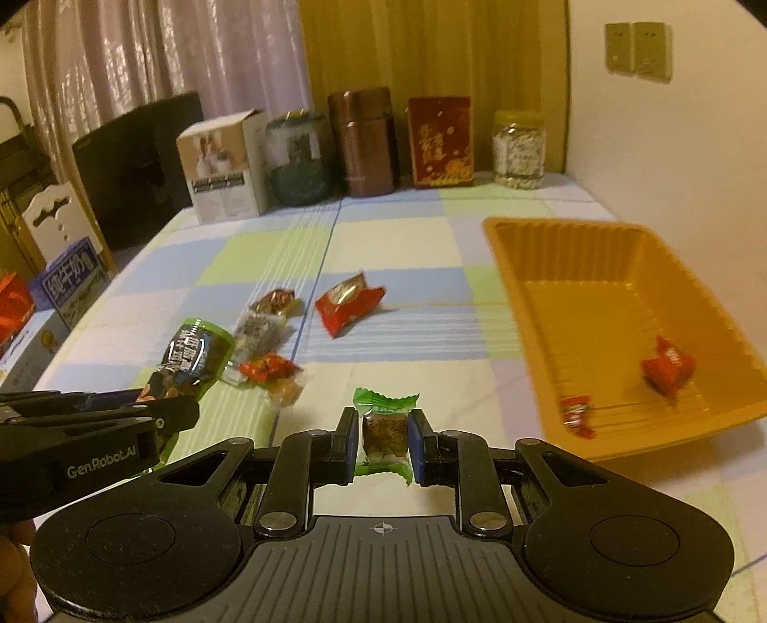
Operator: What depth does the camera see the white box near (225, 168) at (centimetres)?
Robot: 53.1 cm
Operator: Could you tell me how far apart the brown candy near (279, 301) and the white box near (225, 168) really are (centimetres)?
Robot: 34.3 cm
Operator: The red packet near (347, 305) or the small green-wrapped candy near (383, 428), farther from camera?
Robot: the red packet
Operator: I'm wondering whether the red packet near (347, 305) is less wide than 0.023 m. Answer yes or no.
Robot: no
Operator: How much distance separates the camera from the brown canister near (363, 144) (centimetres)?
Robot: 54.4 cm
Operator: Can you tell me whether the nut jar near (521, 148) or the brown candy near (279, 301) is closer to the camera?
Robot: the brown candy
